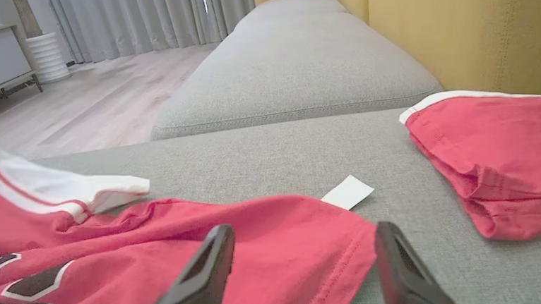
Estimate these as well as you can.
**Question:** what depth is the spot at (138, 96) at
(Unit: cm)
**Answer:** 223.8 cm

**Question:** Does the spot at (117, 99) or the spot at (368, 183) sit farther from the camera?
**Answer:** The spot at (117, 99)

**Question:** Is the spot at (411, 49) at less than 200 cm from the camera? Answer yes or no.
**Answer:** Yes

